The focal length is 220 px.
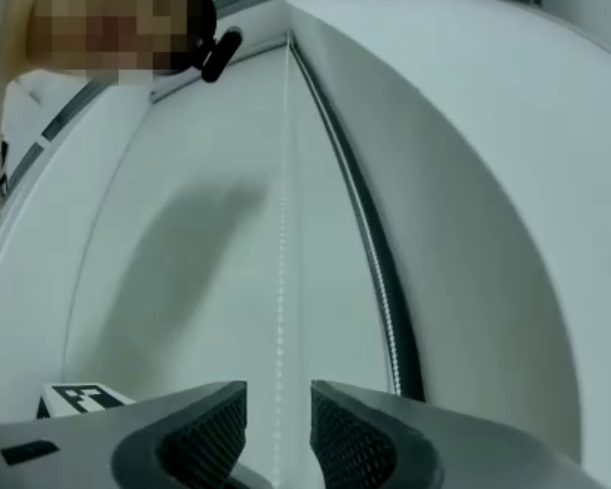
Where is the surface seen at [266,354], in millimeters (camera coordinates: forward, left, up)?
(273, 51, -147)

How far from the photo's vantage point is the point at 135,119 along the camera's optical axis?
84.1 centimetres

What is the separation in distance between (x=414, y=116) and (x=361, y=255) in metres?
0.205

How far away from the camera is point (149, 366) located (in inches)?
11.28

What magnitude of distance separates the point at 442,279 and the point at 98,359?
1.921 feet

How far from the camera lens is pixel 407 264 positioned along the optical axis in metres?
0.261

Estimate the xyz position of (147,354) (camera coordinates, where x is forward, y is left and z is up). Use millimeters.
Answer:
(298, 268, -184)

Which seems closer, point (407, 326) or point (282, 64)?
point (407, 326)

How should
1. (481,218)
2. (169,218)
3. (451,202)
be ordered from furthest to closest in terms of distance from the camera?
(169,218) → (451,202) → (481,218)

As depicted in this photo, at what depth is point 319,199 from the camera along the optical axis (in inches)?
15.40

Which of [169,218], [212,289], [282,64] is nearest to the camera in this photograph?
[212,289]

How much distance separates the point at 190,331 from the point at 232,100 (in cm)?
75.9

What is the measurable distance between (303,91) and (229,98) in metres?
0.289

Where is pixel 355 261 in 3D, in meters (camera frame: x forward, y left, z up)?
(0.323, -0.072, -0.024)

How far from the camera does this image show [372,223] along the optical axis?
35.3 centimetres

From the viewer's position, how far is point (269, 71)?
770 millimetres

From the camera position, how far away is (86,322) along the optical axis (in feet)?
1.194

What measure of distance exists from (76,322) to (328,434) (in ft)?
2.165

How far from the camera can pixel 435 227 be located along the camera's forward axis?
17.1 centimetres

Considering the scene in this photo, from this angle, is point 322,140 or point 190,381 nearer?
point 190,381

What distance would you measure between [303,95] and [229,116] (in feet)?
0.761

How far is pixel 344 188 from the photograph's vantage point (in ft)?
1.293

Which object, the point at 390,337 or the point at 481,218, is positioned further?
the point at 390,337
